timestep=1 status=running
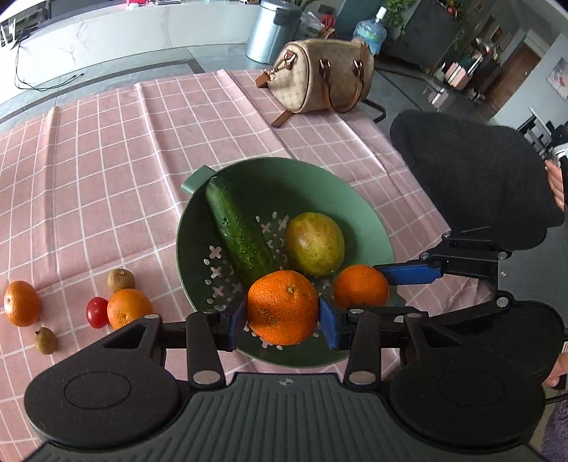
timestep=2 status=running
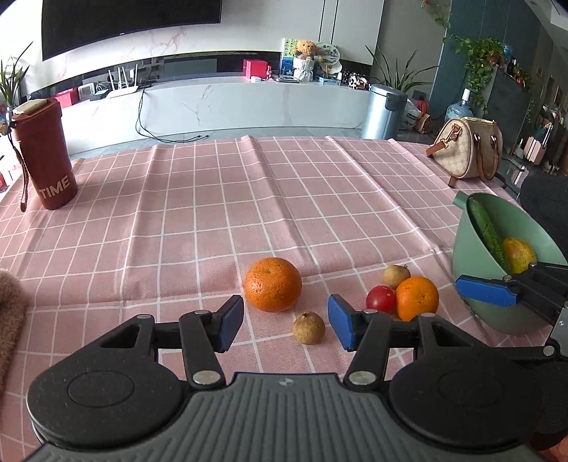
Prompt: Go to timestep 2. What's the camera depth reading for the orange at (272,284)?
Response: 20.0 cm

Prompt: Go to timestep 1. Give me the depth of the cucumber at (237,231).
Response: 21.2 cm

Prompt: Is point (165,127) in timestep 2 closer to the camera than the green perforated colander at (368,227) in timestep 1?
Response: No

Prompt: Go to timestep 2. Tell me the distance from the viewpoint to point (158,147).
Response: 42.1 cm

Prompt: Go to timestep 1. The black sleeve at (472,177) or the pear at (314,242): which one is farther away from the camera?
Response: The black sleeve

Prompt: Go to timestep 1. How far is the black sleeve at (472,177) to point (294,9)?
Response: 132.3 cm

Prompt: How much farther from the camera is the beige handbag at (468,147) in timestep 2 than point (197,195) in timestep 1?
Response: 21.1 cm

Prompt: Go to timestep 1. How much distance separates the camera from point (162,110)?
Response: 34.9 cm

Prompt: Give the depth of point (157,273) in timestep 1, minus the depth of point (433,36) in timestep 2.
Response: -131.0 cm

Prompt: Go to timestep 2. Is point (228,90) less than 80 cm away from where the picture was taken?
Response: No

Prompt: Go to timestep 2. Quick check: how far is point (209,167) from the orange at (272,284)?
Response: 25.3 cm

